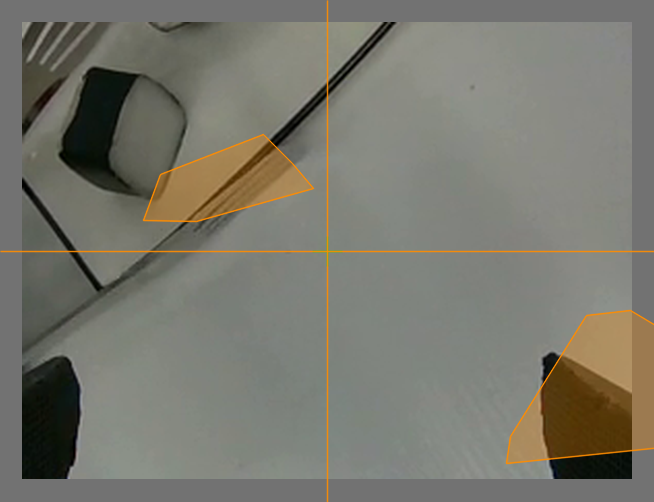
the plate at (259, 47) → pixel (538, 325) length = 16.3 centimeters.
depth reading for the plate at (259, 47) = 34.6 centimeters.
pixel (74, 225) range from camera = 35.9 centimeters.
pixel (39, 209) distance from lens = 36.4 centimeters.
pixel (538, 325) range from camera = 30.1 centimeters.
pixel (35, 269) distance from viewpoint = 36.1 centimeters.
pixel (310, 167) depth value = 33.5 centimeters.
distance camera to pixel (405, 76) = 33.0 centimeters.
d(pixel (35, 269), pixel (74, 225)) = 2.7 centimeters.
